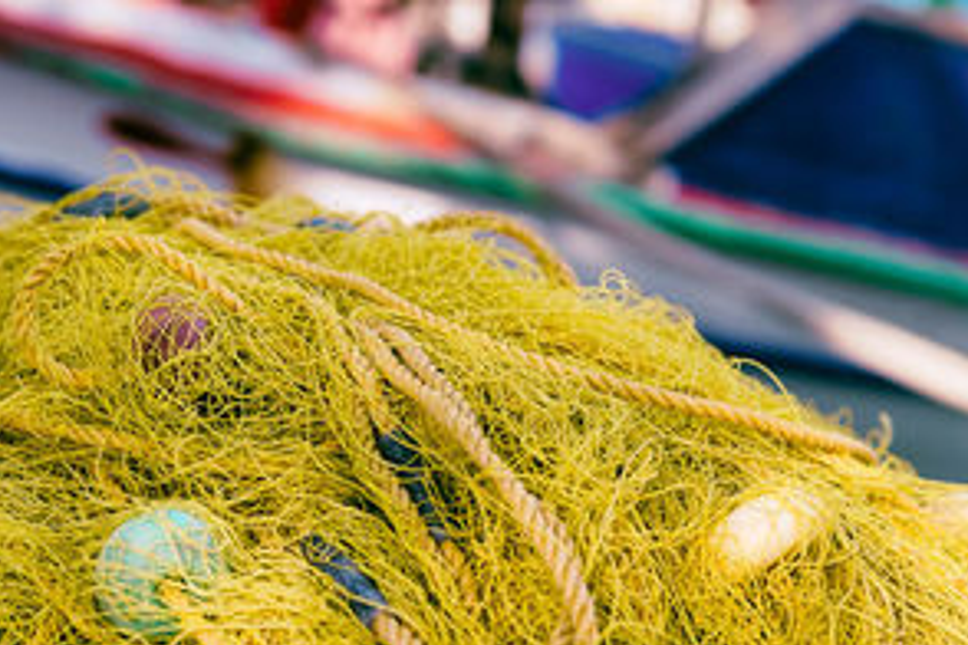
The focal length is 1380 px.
From the lens, the blue float at 156,570 is about 74.9 cm away.
In this photo, of the spot at 380,603 and the spot at 235,337, the more distant one is the spot at 235,337.
The spot at 643,455 sits 85.8 cm from the camera.
The spot at 179,551 sits 76.1 cm from the camera.
